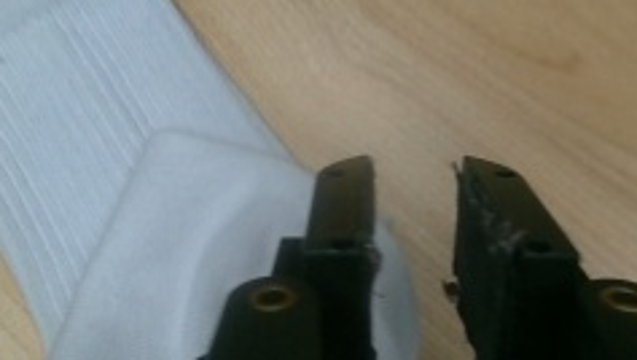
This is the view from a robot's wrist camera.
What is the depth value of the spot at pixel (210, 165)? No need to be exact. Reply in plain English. Looks like 14 cm.
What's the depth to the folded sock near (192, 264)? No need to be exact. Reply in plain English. It's roughly 13 cm from the lens.
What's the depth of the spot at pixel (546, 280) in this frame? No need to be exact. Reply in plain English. Depth: 7 cm.
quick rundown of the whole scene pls A pale, sock-like piece of fabric with a ribbed section and a smooth section lies on a light wood-grain surface. Two black gripper fingers reach in from the bottom of the frame, partly in front of the fabric.
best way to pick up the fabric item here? Pinch a raised edge or fold of the cloth and lift slowly so it doesn't slip or drag.
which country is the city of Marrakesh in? Marrakesh is in Morocco.
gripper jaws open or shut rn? Open
